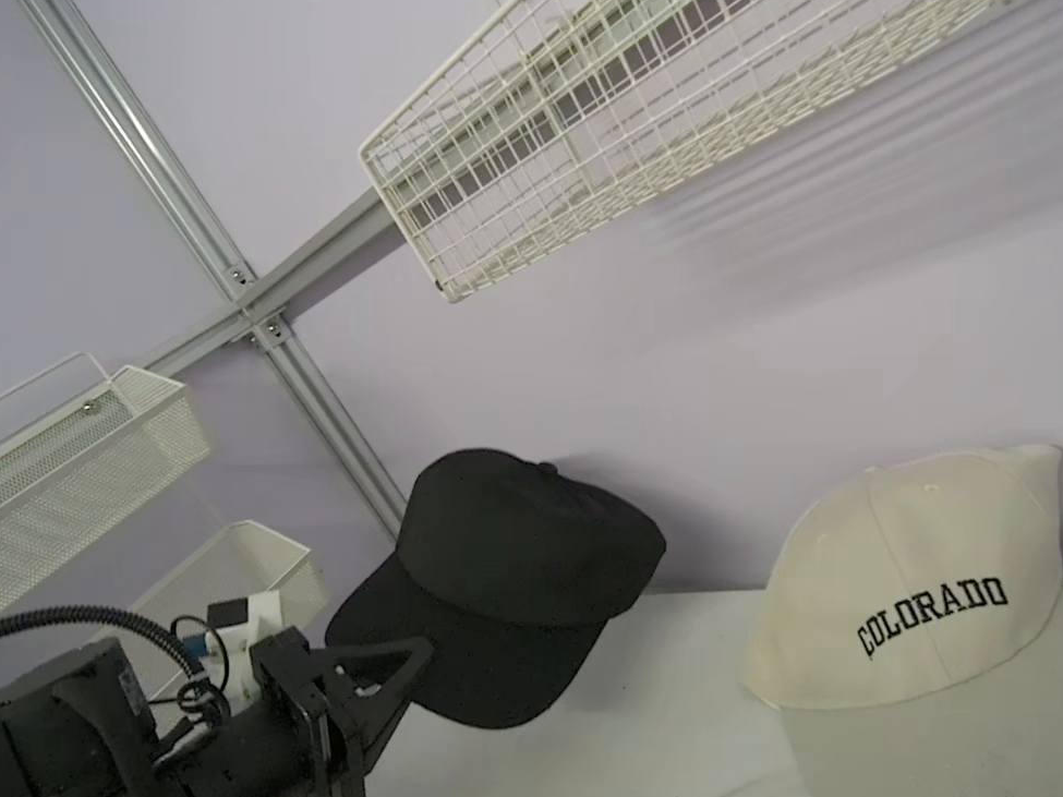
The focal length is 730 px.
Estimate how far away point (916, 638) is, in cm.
39.9
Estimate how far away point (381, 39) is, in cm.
51.8
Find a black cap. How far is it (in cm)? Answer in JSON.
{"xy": [521, 557], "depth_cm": 49.8}
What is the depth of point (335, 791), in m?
0.406
